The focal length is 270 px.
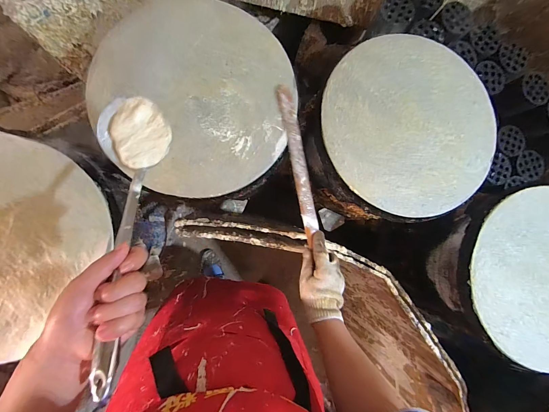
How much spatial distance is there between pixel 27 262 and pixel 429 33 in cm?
107.0

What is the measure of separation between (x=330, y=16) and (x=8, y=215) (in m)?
1.09

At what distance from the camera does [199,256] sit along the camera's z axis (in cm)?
131.0

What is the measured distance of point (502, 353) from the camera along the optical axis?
560 millimetres

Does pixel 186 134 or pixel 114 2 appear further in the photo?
pixel 114 2

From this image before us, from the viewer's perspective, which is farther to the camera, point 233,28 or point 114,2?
point 114,2

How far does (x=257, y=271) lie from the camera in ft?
4.49

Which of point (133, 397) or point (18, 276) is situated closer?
point (133, 397)

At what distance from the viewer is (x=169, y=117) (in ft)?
1.62

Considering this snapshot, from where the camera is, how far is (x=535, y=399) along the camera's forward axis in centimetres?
58.5

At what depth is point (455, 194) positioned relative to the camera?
1.846ft

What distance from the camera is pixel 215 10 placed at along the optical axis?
0.51 m

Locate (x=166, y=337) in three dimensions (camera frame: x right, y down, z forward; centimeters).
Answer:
(-20.2, 24.6, 50.8)

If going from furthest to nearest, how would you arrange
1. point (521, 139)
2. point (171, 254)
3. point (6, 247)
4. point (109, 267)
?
point (171, 254) > point (521, 139) > point (6, 247) > point (109, 267)

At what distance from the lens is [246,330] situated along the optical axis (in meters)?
0.51

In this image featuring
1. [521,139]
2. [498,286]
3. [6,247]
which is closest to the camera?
[6,247]

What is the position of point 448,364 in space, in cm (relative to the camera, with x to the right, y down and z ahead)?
(40.4, 36.8, 62.9)

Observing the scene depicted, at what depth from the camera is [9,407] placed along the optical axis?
0.780ft

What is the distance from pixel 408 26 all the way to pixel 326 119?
47.8 cm

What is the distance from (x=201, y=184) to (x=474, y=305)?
1.983 ft

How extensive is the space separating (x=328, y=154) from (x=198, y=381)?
0.43 meters

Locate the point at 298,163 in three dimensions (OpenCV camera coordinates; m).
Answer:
(0.048, -0.083, 0.533)

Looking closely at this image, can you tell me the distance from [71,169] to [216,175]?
254mm
